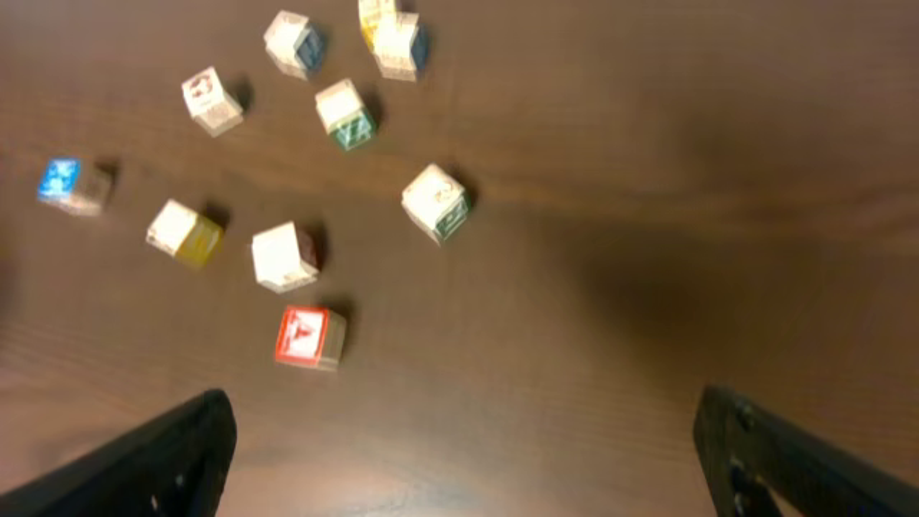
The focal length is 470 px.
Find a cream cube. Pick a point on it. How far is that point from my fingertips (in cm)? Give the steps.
Where the fingertips would meet: at (454, 427), depth ≈ 9.5 cm
Cream cube: at (282, 244), depth ≈ 30.6 cm
Forward = object depth - fingertip depth = 30.6 - 9.5 = 21.1 cm
Right of the fingertips ≈ -11.4 cm
Down from the fingertips ≈ -4.3 cm
Straight-line distance = sqrt(forward^2 + right^2 + down^2) = sqrt(21.1^2 + (-11.4)^2 + (-4.3)^2) = 24.4 cm
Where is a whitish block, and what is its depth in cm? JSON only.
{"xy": [75, 187], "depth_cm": 35.8}
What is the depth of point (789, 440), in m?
0.070
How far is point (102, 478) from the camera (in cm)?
6.2
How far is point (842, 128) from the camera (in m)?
0.298
